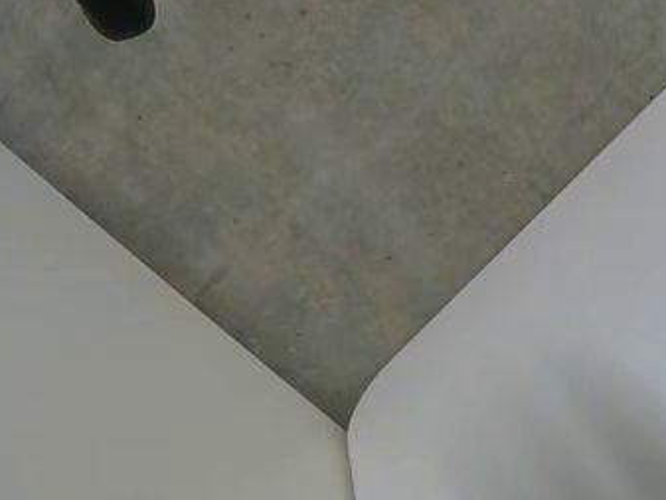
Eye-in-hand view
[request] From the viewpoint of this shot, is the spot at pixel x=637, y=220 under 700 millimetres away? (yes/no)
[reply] yes
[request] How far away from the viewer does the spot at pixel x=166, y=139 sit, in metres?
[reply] It's 0.534 metres away.
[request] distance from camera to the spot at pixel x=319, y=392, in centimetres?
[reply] Maybe 59.1 centimetres.
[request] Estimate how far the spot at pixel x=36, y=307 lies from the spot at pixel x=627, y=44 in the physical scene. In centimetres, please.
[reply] Estimated: 41.7 centimetres.
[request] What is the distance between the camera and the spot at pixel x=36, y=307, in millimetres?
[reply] About 415 millimetres from the camera.
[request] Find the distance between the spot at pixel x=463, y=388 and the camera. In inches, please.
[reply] About 18.4 inches.
